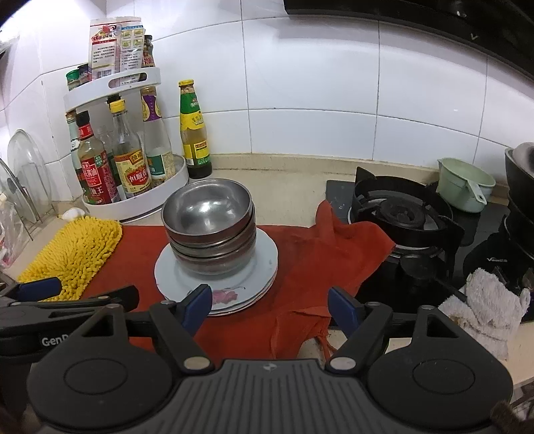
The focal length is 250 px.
Quick one: is the top bowl at [208, 211] under 5.7 inches wide? Answer yes or no.
=> Yes
The top bowl at [208, 211] is how far from the camera in inches? No need to be exact.
=> 13 inches
Find the real distance, not the image one, between the yellow mop cloth at [78, 250] and the red cloth at [329, 253]. [inches] No need to be exact.
=> 19 inches
